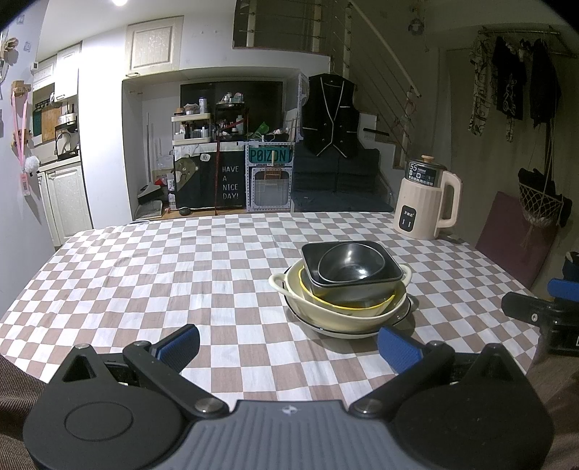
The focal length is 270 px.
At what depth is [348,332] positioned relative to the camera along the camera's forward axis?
337 mm

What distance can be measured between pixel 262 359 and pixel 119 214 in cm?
228.9

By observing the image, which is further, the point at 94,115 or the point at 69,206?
the point at 69,206

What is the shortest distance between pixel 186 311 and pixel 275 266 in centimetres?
20.9

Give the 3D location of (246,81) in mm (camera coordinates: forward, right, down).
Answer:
(2053, -389, -1683)

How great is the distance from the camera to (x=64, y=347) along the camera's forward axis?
30.2cm

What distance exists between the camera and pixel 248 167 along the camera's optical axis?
2113 millimetres

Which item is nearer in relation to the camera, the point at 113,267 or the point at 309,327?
the point at 309,327

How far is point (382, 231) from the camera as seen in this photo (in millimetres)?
730

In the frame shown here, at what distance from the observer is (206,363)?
32.4 centimetres

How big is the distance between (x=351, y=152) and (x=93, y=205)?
2326mm

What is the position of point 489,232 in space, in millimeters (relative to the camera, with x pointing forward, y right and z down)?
(2134, 1992, -322)

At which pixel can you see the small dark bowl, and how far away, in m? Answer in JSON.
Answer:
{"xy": [351, 262], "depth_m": 0.395}

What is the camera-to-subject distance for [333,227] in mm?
739

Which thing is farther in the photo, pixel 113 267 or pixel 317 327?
pixel 113 267

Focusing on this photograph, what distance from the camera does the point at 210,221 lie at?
75.3 cm

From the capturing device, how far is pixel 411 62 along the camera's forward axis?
75.98 inches

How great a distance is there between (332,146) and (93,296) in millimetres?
2091
